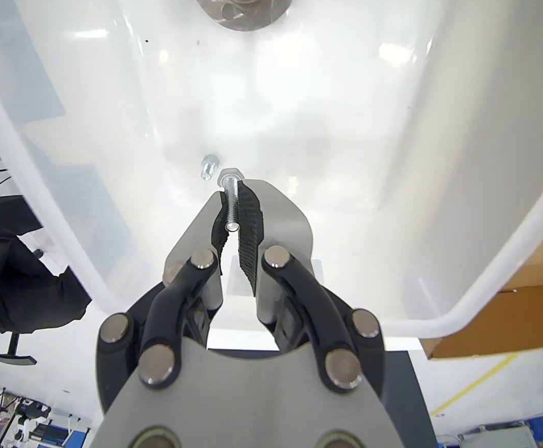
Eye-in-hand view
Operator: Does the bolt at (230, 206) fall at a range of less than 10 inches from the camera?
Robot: Yes.
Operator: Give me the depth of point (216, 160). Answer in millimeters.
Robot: 177 millimeters.
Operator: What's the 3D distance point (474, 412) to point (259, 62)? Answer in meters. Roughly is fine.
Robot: 5.14 meters.
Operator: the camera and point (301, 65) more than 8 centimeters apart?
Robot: Yes.
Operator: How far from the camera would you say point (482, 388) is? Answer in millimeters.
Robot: 2782 millimeters.
